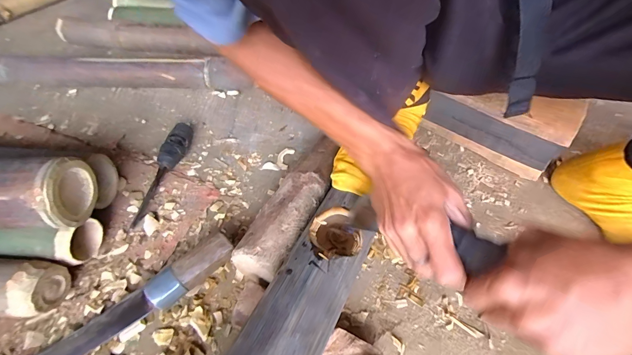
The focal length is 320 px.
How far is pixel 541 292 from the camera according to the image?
0.20m

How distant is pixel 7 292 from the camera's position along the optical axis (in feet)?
1.04

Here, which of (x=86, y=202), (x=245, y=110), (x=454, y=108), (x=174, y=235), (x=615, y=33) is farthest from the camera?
(x=245, y=110)

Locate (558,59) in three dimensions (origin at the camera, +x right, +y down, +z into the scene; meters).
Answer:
(0.249, -0.121, 0.332)

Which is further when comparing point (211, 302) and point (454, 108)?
point (454, 108)

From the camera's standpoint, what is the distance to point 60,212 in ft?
1.06

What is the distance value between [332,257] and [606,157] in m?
0.40

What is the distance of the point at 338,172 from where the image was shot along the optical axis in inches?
16.02

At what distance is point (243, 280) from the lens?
403 mm

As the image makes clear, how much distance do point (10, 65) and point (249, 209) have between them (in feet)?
1.93

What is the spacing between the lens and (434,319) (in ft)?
1.26

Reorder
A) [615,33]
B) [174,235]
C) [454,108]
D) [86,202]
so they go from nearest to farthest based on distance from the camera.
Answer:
[615,33], [86,202], [174,235], [454,108]

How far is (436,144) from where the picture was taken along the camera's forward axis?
1.879 ft

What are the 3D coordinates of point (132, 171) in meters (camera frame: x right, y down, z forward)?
(-0.295, -0.011, 0.503)

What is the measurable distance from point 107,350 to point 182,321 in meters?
0.08

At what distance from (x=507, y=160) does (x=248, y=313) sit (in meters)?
0.47

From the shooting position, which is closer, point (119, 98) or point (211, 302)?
point (211, 302)

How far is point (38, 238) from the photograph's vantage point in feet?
1.16

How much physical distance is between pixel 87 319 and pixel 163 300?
0.09 metres

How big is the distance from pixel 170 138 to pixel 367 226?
356mm

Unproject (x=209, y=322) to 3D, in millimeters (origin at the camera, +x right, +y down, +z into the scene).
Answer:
(-125, 170, 369)

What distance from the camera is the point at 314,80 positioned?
295 mm

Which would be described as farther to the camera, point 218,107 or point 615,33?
point 218,107
